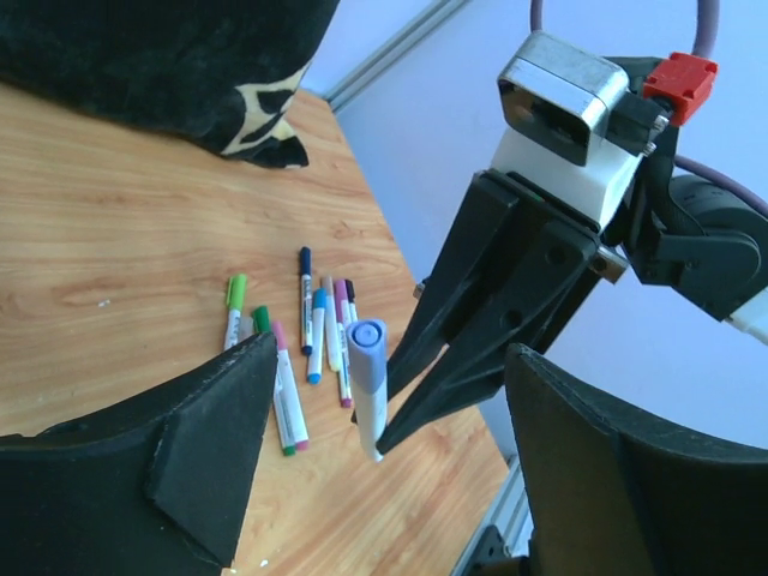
Between the blue cap at pixel (366, 335) and the green cap at pixel (235, 293), the end effector is closest to the blue cap.
